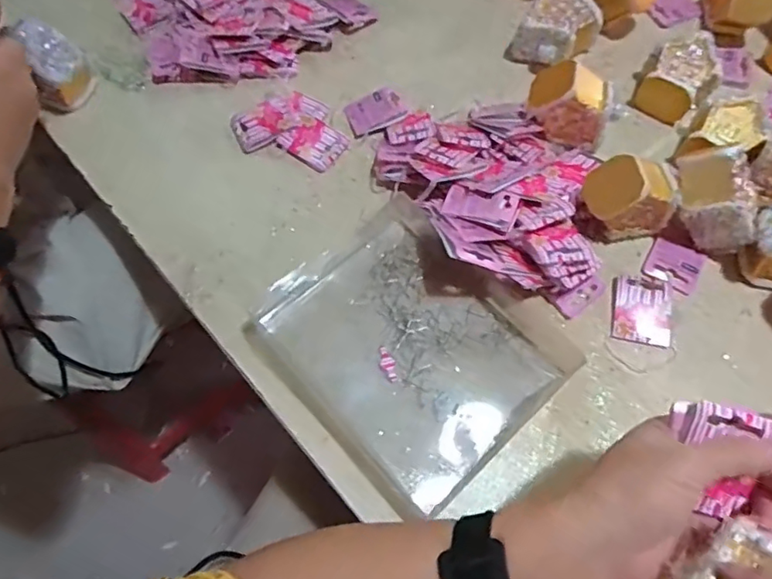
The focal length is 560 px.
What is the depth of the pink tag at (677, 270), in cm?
49.7
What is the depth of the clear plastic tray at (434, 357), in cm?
46.0
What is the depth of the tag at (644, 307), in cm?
47.5
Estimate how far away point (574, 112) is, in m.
0.502
